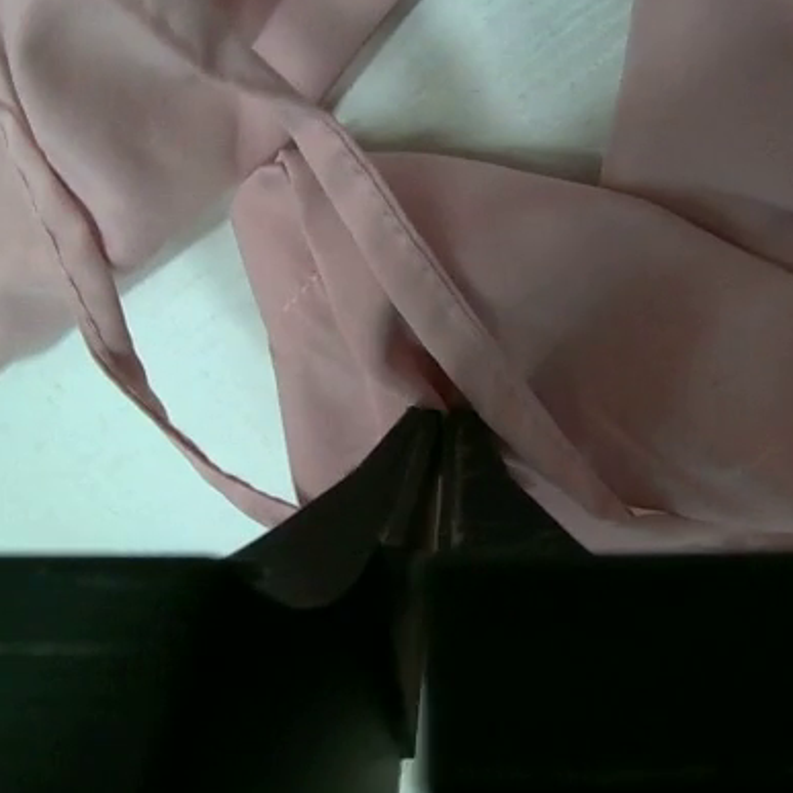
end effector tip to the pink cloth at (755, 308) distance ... 5.9 cm
